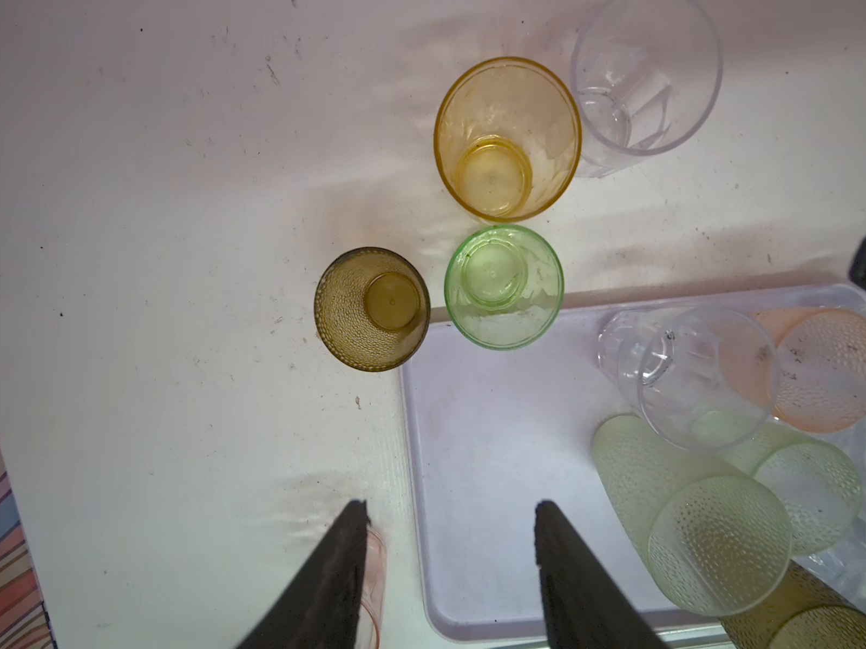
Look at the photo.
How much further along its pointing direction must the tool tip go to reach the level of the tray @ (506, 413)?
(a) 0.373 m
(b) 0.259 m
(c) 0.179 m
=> (c) 0.179 m
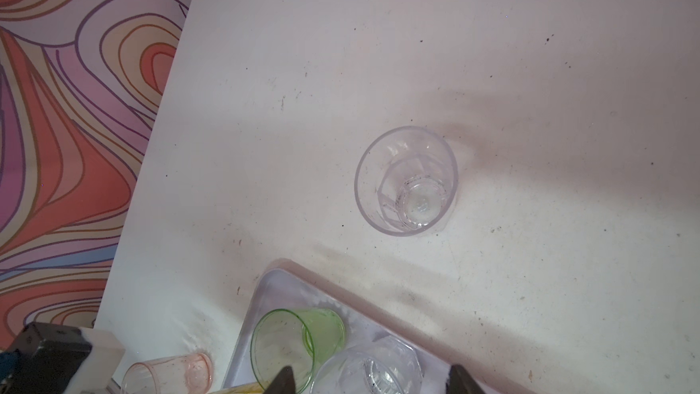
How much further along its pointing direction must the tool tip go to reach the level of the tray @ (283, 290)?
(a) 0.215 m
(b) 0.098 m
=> (a) 0.215 m
